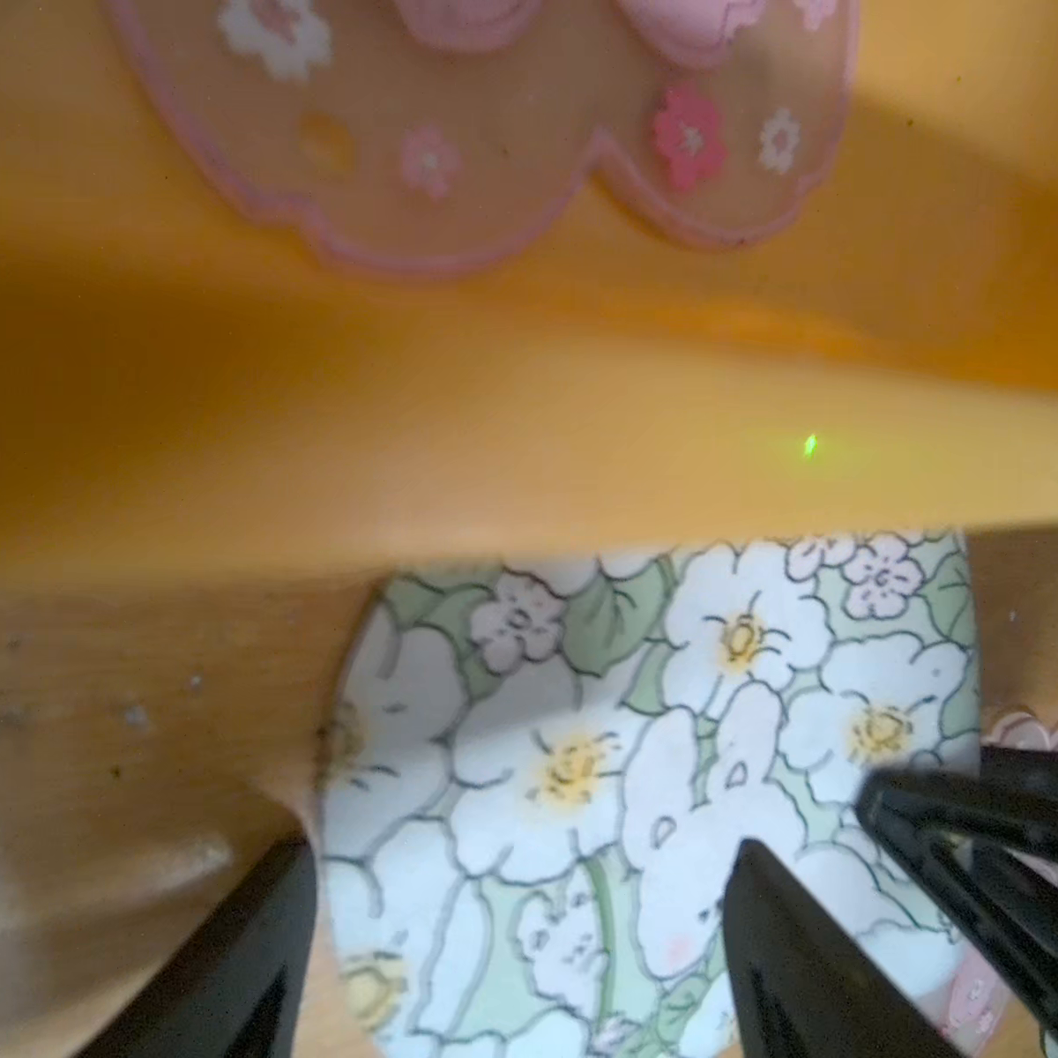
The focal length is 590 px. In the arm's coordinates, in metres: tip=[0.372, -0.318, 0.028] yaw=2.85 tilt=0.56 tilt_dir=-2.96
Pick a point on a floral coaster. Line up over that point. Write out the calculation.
Floral coaster: pixel (594, 718)
Going straight down, the gripper lands at: (464, 823)
Gap right in the image ≈ 0.026 m
Gap up in the image ≈ 0.013 m
Image right, in the arm's axes = (cos(yaw), sin(yaw)) = (cos(2.85), sin(2.85)) = (-0.958, 0.287)
Image up, in the arm's axes = (-sin(yaw), cos(yaw)) = (-0.287, -0.958)
Move = gap right * image right + gap up * image up = 0.026 * (-0.958, 0.287) + 0.013 * (-0.287, -0.958) = (-0.029, -0.005) m
New position = tip + move = (0.372, -0.318) + (-0.029, -0.005) = (0.343, -0.323) m
Distance to move = sqrt((-0.029)^2 + (-0.005)^2) = 0.029 m
Already lined up (within 0.02 m)? 0.029 >= 0.02, so no
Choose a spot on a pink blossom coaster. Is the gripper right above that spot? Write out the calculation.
Pink blossom coaster: pixel (412, 130)
Going straight down, the gripper lands at: (464, 823)
Gap right in the image ≈ -0.005 m
Gap up in the image ≈ 0.102 m
Image right, in the arm's axes = (cos(yaw), sin(yaw)) = (cos(2.85), sin(2.85)) = (-0.958, 0.287)
Image up, in the arm's axes = (-sin(yaw), cos(yaw)) = (-0.287, -0.958)
Move = gap right * image right + gap up * image up = -0.005 * (-0.958, 0.287) + 0.102 * (-0.287, -0.958) = (-0.024, -0.099) m
New position = tip + move = (0.372, -0.318) + (-0.024, -0.099) = (0.348, -0.417) m
Distance to move = sqrt((-0.024)^2 + (-0.099)^2) = 0.102 m
Lined up (within 0.02 m)? 0.102 >= 0.02, so no
